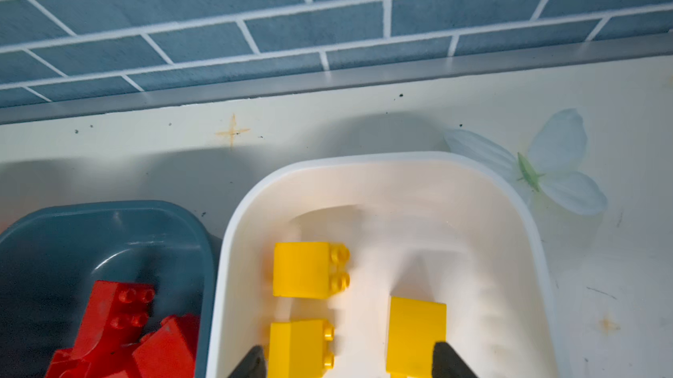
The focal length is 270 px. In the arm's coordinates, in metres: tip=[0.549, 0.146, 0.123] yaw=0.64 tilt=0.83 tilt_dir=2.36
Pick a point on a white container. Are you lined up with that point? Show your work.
White container: pixel (433, 225)
Spot straight below the gripper: (364, 331)
Error right in the picture ≈ 0.053 m
Error up in the picture ≈ 0.068 m
Picture right, in the arm's axes = (cos(yaw), sin(yaw)) = (cos(0.64), sin(0.64)) = (0.802, 0.597)
Picture up, in the arm's axes = (-sin(yaw), cos(yaw)) = (-0.597, 0.802)
Move = error right × picture right + error up × picture up = 0.053 × (0.802, 0.597) + 0.068 × (-0.597, 0.802) = (0.002, 0.086) m
Goal = tip + move = (0.549, 0.146) + (0.002, 0.086) = (0.551, 0.232) m
Distance to move = √(0.002² + 0.086²) = 0.086 m
Lined up (within 0.02 m)? 0.086 ≥ 0.02, so no
